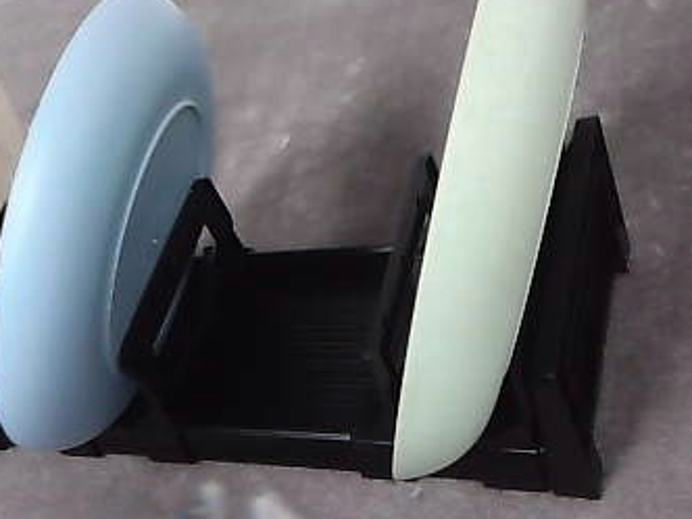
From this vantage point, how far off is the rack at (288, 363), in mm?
443 millimeters.
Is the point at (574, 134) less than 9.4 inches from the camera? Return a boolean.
False
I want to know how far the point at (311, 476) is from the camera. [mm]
402 millimeters.
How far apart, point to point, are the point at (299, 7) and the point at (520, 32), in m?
0.43 meters.
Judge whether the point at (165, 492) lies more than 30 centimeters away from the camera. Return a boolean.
True
